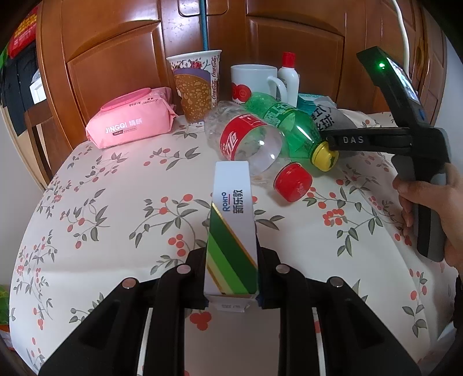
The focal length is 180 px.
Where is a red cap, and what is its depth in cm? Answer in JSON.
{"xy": [293, 182], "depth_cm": 13.7}
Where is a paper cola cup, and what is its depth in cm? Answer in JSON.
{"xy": [196, 87], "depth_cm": 23.3}
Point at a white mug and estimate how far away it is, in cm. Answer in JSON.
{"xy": [254, 84], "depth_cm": 24.3}
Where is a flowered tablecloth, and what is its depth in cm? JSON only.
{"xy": [116, 217], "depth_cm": 16.5}
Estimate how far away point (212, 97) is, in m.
0.258
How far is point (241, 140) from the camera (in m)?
0.161
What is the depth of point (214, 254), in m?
0.071
